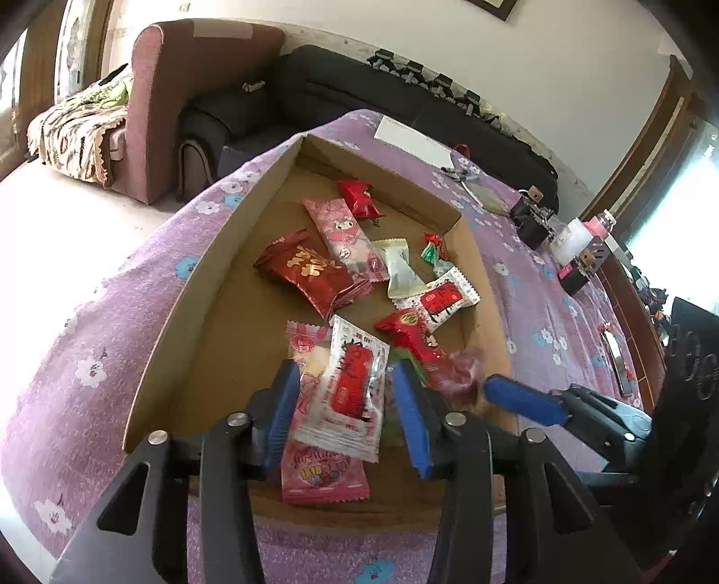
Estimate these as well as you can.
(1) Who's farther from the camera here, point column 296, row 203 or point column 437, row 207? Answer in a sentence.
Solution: Ranking point column 296, row 203 and point column 437, row 207 by depth, the farther comes out as point column 437, row 207.
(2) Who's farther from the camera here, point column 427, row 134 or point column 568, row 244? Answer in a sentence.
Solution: Ranking point column 427, row 134 and point column 568, row 244 by depth, the farther comes out as point column 427, row 134.
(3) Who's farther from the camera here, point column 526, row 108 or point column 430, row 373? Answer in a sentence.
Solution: Ranking point column 526, row 108 and point column 430, row 373 by depth, the farther comes out as point column 526, row 108.
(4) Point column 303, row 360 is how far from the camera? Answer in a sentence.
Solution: In this image, the depth of point column 303, row 360 is roughly 0.137 m.
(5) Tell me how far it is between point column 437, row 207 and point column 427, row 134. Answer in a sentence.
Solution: The direct distance between point column 437, row 207 and point column 427, row 134 works out to 1.255 m.
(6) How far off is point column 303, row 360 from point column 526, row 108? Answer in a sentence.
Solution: Measured point to point, point column 526, row 108 and point column 303, row 360 are 1.914 m apart.
